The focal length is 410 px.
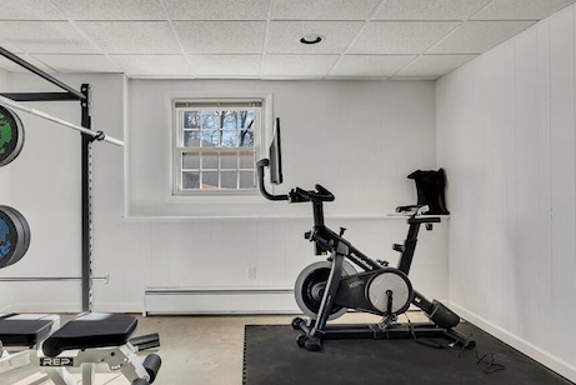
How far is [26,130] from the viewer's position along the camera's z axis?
145 inches

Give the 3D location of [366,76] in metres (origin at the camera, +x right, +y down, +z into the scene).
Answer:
(0.74, -1.11, 4.07)

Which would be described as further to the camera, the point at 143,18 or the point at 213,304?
the point at 213,304

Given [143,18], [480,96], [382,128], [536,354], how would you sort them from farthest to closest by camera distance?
[382,128] → [480,96] → [536,354] → [143,18]

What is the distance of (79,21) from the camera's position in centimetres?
254

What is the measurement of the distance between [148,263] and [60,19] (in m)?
2.25

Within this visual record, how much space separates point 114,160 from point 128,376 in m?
2.23

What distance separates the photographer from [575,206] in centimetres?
263

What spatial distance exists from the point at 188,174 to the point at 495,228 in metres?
2.74

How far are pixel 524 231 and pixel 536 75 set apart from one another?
106 centimetres

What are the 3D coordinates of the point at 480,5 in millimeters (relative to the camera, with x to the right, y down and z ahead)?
(1125, -1107, 2565)

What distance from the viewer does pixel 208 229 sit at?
3.94 meters

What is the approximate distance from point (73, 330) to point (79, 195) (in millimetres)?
2015

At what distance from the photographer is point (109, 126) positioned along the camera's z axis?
3.79 meters

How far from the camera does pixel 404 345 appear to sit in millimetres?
3241

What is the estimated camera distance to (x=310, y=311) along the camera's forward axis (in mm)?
3343

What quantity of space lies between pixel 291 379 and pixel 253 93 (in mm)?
2626

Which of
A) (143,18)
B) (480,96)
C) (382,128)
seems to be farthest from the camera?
(382,128)

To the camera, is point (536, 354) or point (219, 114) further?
point (219, 114)

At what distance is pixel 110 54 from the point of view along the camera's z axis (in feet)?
10.5

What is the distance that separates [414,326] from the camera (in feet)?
11.5

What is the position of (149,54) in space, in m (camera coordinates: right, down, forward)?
(-1.12, -1.11, 3.21)
